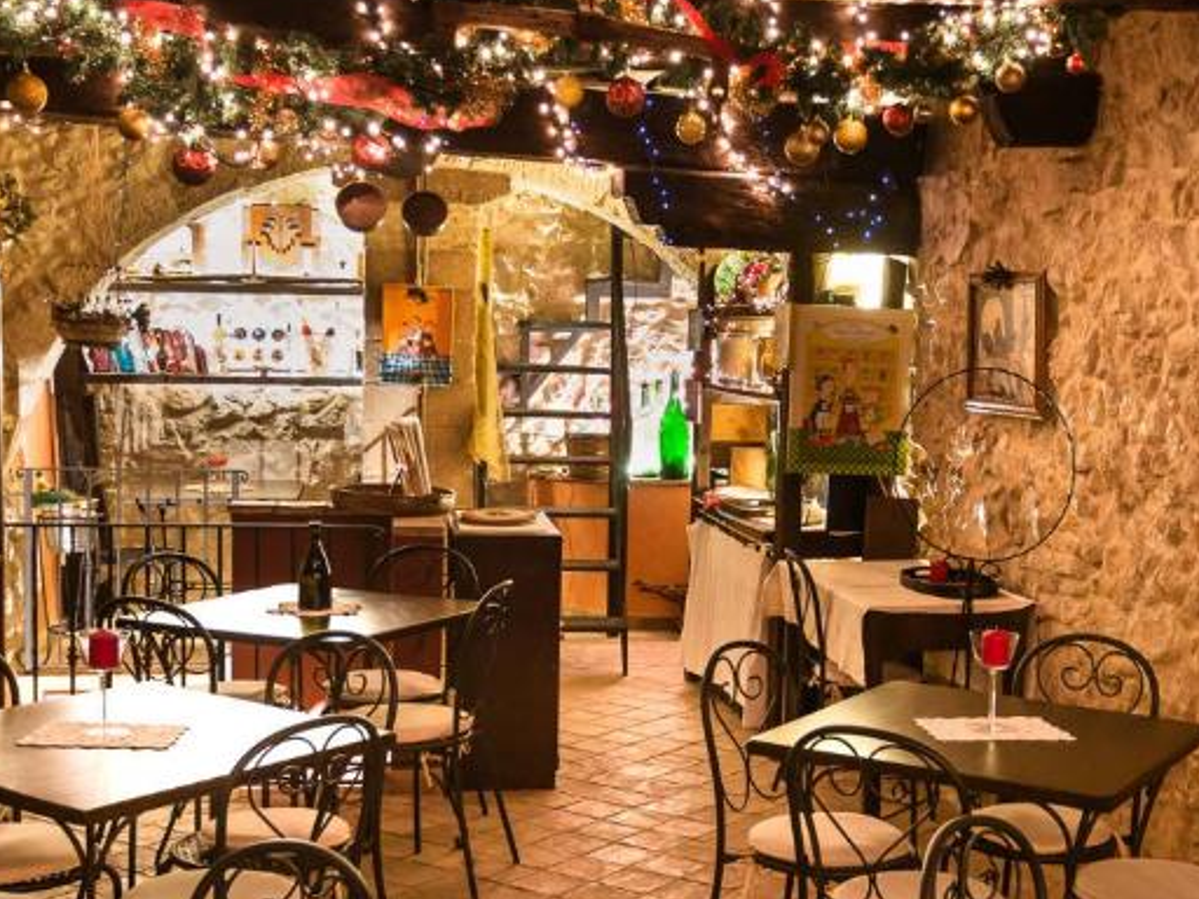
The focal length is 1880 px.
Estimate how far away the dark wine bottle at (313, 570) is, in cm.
568.0
